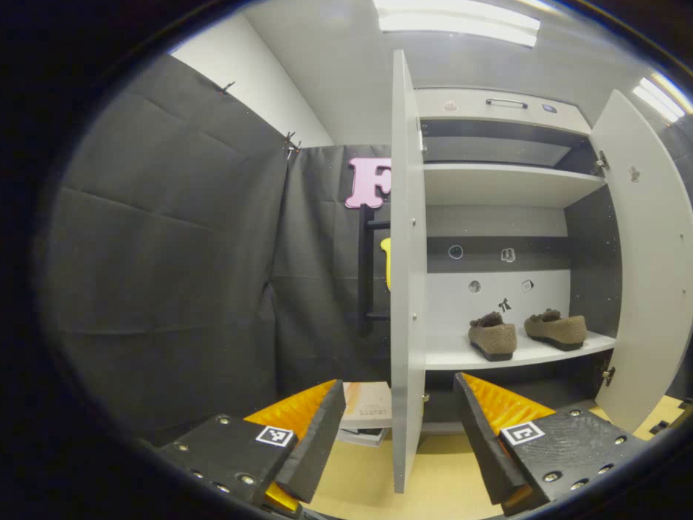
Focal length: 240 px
[request] Please identify which of the point at (504, 168) and the shoe cabinet at pixel (501, 185) is nearest the camera.
[reply] The point at (504, 168).
[request] Which of the point at (437, 148) and the point at (578, 342) is the camera farther from?
[reply] The point at (437, 148).
[request] is the point at (520, 195) more distant from the lens than the point at (284, 300)
Answer yes or no.
[reply] No.
[request] Which one is deeper in the image, the point at (547, 315) or the point at (551, 209)?
[reply] The point at (551, 209).
